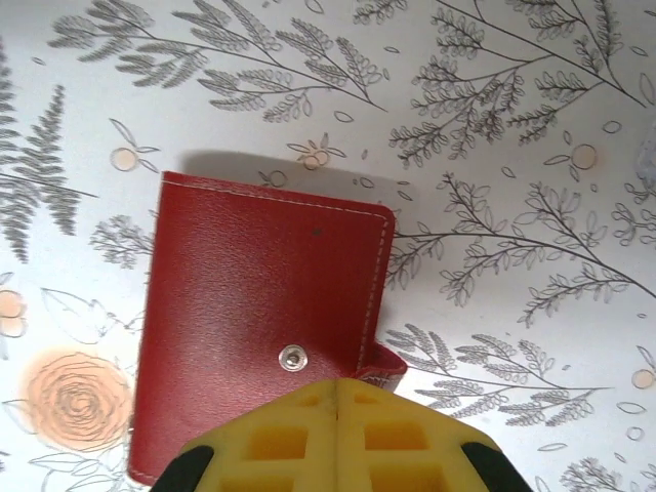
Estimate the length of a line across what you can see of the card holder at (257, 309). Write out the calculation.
Real size ~ 8.6 cm
Opposite edges: (143, 326), (395, 354)
Size in the image = sqrt((395 - 143)**2 + (354 - 326)**2) = 254 px
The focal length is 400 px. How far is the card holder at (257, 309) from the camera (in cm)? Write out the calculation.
Depth = focal length * real size / size in the image = 400 * 8.6 / 254 = 13.5 cm
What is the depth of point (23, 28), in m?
0.128
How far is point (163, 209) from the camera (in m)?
0.123
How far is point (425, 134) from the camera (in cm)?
13.8
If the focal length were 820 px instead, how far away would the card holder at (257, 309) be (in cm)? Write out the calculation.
Depth = focal length * real size / size in the image = 820 * 8.6 / 254 = 27.8 cm
